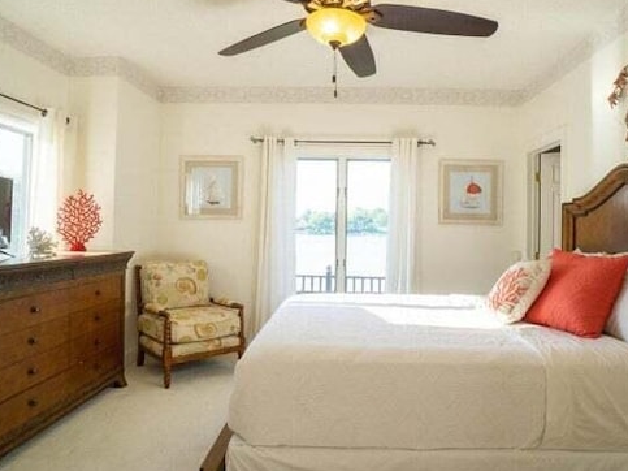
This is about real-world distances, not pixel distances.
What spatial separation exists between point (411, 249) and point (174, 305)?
219 cm

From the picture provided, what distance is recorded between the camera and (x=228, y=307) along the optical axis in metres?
3.75

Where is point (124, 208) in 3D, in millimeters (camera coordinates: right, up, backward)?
(-1612, 230, -3674)

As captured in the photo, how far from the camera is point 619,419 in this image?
1.50 m

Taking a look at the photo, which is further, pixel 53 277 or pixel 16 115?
pixel 16 115

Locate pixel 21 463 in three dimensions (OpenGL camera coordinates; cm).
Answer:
(-148, -116, -225)

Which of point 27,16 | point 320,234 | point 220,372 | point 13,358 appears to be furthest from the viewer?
point 320,234

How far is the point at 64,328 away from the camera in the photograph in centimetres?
263

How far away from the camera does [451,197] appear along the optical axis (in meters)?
4.05

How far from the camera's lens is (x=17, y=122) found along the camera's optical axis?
3097mm

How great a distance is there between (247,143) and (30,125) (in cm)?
175

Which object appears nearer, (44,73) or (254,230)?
(44,73)

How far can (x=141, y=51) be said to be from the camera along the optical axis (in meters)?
3.34

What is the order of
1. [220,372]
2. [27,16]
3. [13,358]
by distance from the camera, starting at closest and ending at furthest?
[13,358], [27,16], [220,372]

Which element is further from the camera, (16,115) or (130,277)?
(130,277)

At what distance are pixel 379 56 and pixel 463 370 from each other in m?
2.57

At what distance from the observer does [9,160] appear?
316 centimetres

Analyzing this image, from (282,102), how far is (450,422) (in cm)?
338

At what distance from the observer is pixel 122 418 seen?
9.04ft

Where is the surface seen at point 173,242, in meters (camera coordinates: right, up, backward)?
(-1.38, -0.07, -4.25)

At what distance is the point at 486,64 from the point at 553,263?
1848 millimetres

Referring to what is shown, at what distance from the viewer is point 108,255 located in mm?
3034

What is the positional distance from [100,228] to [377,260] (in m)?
2.48
